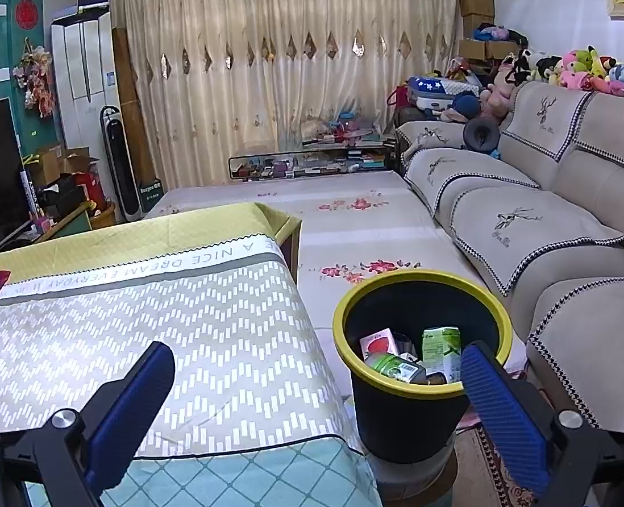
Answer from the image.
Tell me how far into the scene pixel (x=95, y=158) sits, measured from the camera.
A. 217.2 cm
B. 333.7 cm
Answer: A. 217.2 cm
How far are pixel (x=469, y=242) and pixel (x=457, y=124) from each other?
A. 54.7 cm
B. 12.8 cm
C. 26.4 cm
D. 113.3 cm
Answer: D. 113.3 cm
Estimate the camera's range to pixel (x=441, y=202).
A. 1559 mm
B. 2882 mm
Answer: A. 1559 mm
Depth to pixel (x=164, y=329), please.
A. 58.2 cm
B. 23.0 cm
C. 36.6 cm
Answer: C. 36.6 cm
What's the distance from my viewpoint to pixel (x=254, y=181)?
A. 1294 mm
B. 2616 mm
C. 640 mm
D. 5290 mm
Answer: B. 2616 mm
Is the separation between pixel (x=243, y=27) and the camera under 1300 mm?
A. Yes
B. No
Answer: B. No
